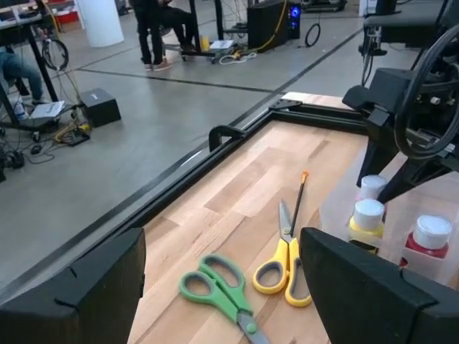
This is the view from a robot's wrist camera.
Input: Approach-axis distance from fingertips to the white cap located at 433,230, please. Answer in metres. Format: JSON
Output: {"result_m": 0.169}
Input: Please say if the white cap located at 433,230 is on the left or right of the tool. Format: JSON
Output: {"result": "right"}
